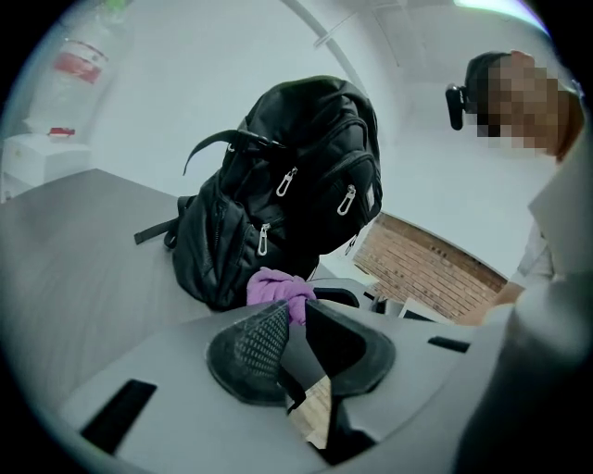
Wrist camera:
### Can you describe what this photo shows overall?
A black bag sits on a grey table in a room with pale walls, with a bunched-up purple cloth near the dark gripper jaws in front. A clear plastic bottle stands at the upper left, and a person wearing a dark device on their head is at the right. Part of the brick-patterned floor can be seen beyond the table.

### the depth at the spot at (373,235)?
154.5 cm

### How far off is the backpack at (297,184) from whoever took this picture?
19.7 cm

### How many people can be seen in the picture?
There is one person in view.

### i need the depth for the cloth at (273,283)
17.9 cm

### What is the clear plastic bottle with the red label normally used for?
Holding a drink.

